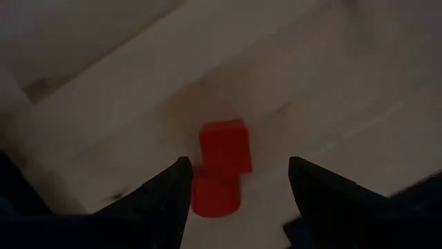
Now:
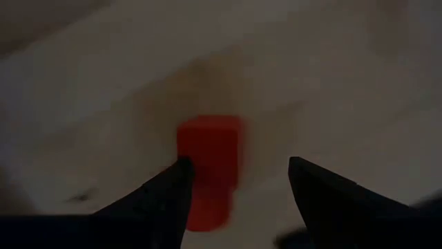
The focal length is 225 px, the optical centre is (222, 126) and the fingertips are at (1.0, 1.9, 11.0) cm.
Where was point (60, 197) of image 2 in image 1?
[101, 195]
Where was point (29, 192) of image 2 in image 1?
[75, 192]
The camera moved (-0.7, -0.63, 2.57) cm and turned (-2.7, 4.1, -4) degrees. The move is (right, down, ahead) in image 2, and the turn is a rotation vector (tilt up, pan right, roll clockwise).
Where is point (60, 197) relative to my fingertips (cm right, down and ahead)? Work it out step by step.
Match in image 1: (101, 195)
Lens distortion: small
Without the rotation = (101, 195) rotated by (2.7, -4.1, 4) degrees = (77, 177)
Parallax in y = 177 - 197 = -20 px
Pixels from centre = 177 - 126 = 51 px
Depth = (focal length × move down - pixels from centre × move ahead) / parallax = (225 × (-0.63) - 51 × 2.57) / (-20) = (-141.75 - 131.07) / (-20) = -272.82 / (-20) = 13.6 cm
Right of the camera ≈ -9.9 cm
Down from the camera ≈ 4.4 cm
From the fingertips = (right, down, depth) - fingertips = (-9.9, 4.4, 13.6) - (1.0, 1.9, 11.0) = (-10.9, 2.5, 2.6) cm
Between the fingers? no
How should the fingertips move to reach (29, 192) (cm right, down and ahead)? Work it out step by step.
Match in image 1: (75, 192)
Lens distortion: small
Without the rotation = (75, 192) rotated by (2.7, -4.1, 4) degrees = (49, 172)
Parallax in x = 49 - 29 = 20 px
Pixels from centre = 49 - 222 = -173 px
Depth = (focal length × move right - pixels from centre × move ahead) / parallax = (225 × (-0.7) - (-173) × 2.57) / 20 = (-157.5 - (-444.61)) / 20 = 287.11 / 20 = 14.4 cm
Right of the camera ≈ -12.6 cm
Down from the camera ≈ 4.2 cm
From the fingertips = (right, down, depth) - fingertips = (-12.6, 4.2, 14.4) - (1.0, 1.9, 11.0) = (-13.6, 2.3, 3.4) cm
Between the fingers? no
